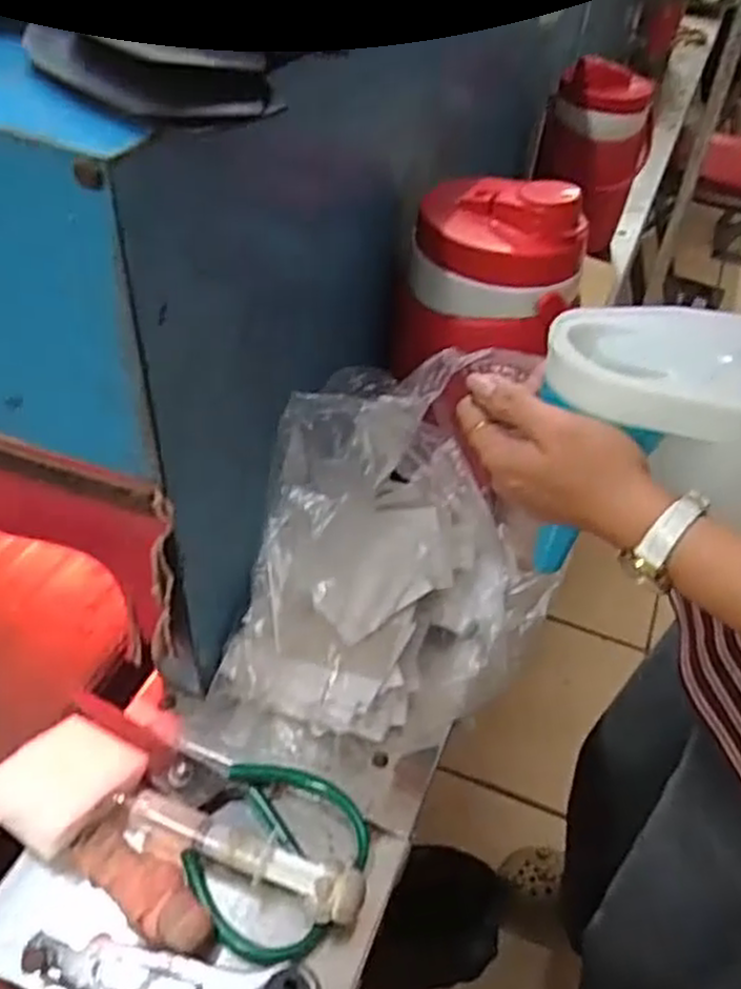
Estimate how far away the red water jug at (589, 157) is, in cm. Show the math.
Edges: (646, 76), (588, 254)
Physical size ≈ 24.3 cm
Apparent size = √((646 − 588)² + (254 − 76)²) = 187 px
Focal length ≈ 790 px
Distance from the camera = focal length × physical size ÷ apparent size = 790 × 24.3 ÷ 187 = 102.7 cm
